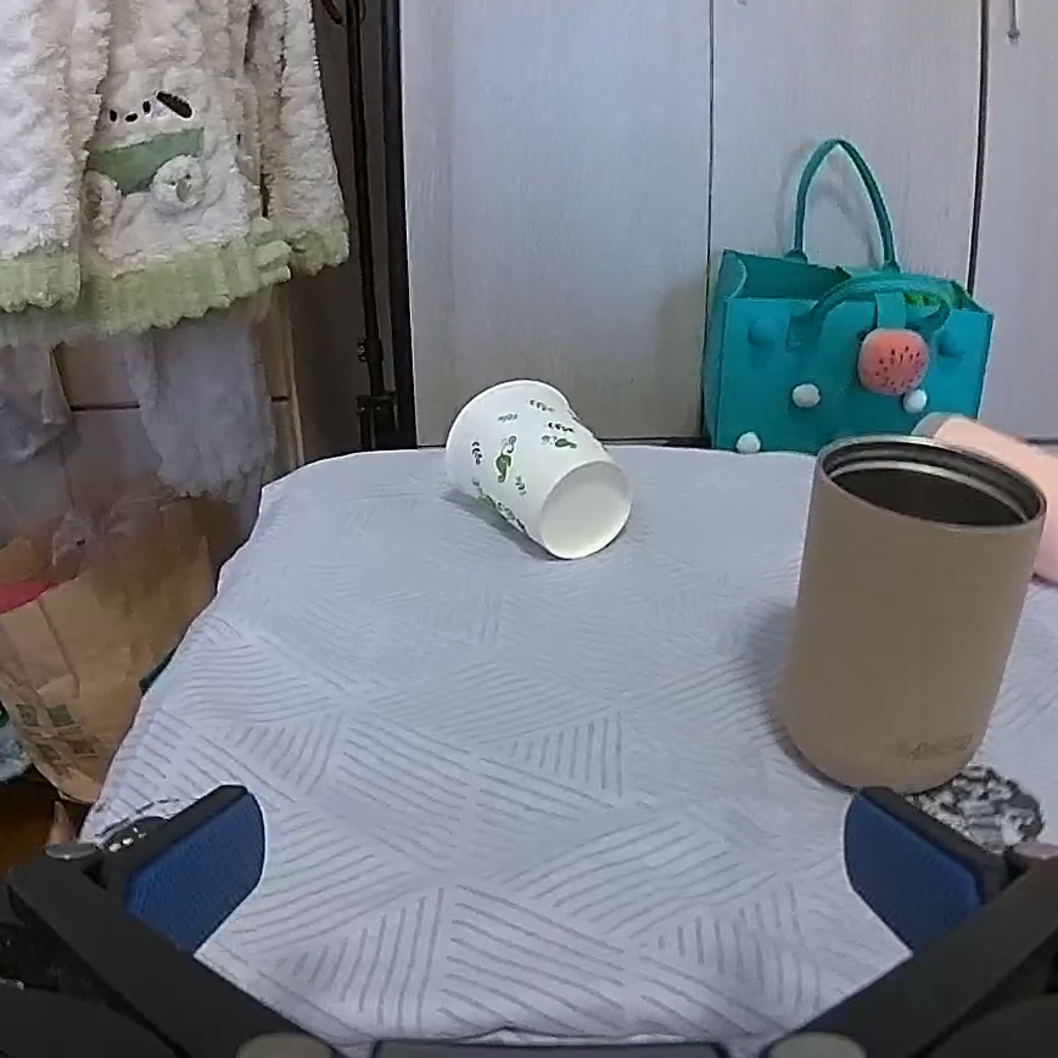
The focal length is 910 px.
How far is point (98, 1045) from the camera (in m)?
0.057
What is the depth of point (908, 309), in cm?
83.3
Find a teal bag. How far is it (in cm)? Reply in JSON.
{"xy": [813, 356], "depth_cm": 85.6}
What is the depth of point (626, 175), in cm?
94.8
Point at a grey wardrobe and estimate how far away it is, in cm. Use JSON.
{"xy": [638, 20], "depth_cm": 86.2}
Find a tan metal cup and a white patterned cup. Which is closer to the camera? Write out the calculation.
Tan metal cup: at (922, 537), depth ≈ 23.9 cm
White patterned cup: at (522, 454), depth ≈ 42.2 cm
Compare the depths: 23.9 < 42.2
Answer: tan metal cup
